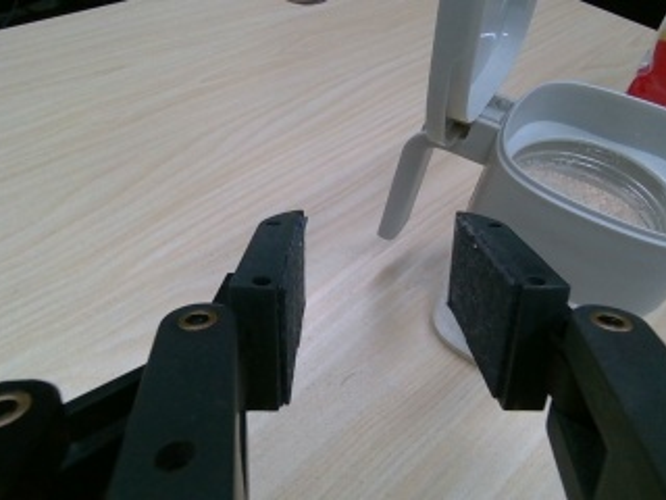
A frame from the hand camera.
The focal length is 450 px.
Tell me the distance from the viewpoint to the surface at column 460, row 105. Answer in inches. 5.2
Distance of the surface at column 48, row 261 from the lens (inches)? 9.3
In this picture, how far from the camera is the surface at column 7, row 313 (inches)? 8.5
If you stretched a string from the surface at column 50, row 23 straight to the surface at column 48, row 261, how long would it be (inches)? 10.8
Straight-line distance, the surface at column 7, row 313 to the surface at column 146, row 303 (inches)? 2.5
